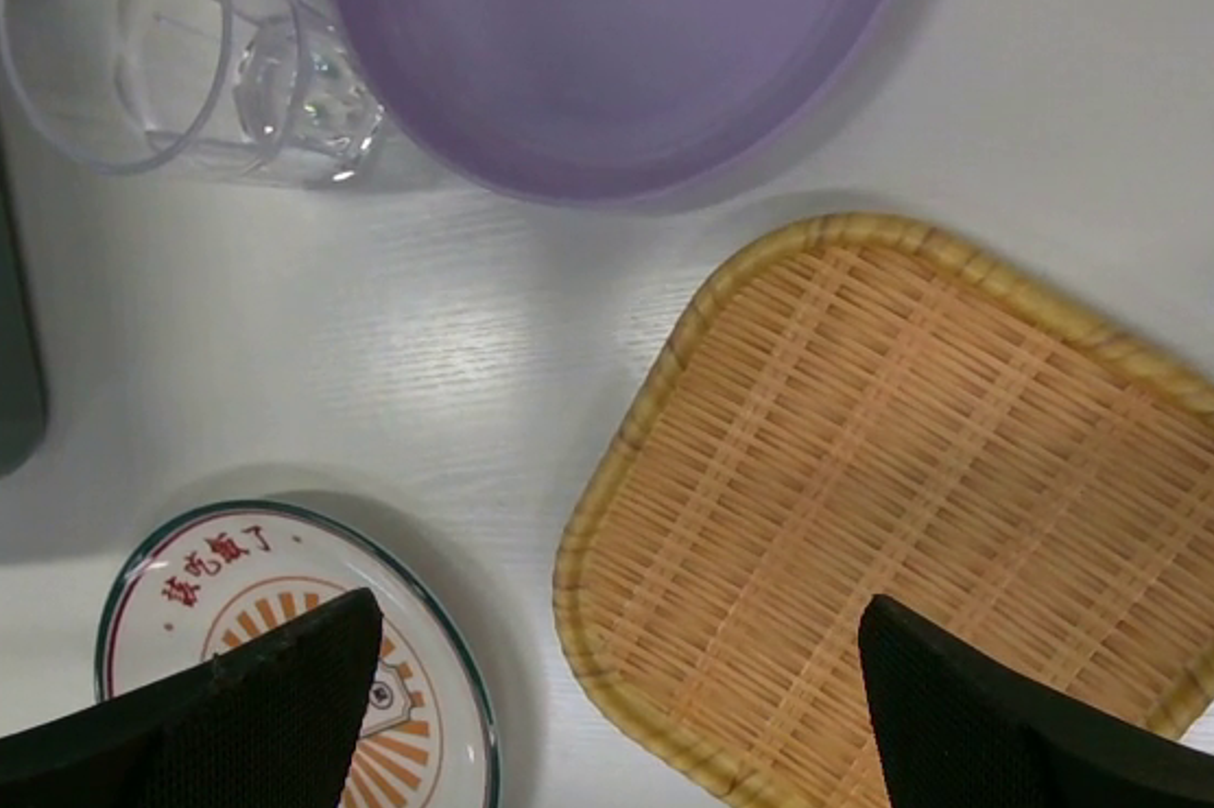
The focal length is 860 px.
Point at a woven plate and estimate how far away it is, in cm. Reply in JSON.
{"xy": [872, 413], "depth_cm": 27.7}
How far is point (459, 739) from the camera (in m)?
0.346
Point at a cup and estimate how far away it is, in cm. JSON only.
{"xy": [173, 60], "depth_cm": 33.2}
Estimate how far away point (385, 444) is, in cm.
34.0
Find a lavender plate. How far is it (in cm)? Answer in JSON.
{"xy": [566, 92], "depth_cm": 29.0}
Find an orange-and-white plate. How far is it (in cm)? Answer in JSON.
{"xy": [230, 571], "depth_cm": 36.3}
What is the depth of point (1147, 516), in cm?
25.5
